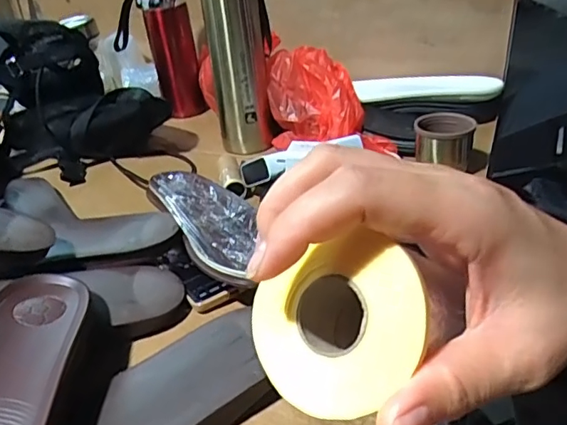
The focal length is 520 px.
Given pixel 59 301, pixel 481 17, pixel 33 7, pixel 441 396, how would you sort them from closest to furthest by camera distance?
pixel 441 396
pixel 59 301
pixel 481 17
pixel 33 7

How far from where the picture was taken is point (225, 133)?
0.777 metres

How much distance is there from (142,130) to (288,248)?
2.188ft

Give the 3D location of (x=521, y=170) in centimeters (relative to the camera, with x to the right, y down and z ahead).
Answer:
(101.5, -18.0, 221.5)

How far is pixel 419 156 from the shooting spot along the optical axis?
2.315ft

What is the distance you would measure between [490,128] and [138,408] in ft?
2.118

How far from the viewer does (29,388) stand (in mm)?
344

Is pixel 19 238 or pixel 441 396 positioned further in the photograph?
pixel 19 238

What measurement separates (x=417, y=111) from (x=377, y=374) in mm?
677

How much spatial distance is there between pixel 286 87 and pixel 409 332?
0.593 meters

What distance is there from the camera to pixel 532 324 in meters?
0.173

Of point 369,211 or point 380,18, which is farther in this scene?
point 380,18

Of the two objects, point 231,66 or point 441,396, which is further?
point 231,66

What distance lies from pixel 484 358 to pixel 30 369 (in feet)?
1.018

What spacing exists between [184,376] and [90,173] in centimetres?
45.8

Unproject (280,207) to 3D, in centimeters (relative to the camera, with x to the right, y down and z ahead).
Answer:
(-0.1, -0.2, 19.3)

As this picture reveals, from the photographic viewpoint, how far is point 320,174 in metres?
0.190

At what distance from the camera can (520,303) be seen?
17.6cm

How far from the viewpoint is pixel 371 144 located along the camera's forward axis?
2.344 feet

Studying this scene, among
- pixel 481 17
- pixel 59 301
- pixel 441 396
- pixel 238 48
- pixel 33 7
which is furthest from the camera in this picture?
pixel 33 7

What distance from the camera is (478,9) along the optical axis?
0.765 metres

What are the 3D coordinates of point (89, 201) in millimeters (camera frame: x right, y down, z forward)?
(-258, -14, 695)

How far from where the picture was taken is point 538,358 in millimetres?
169
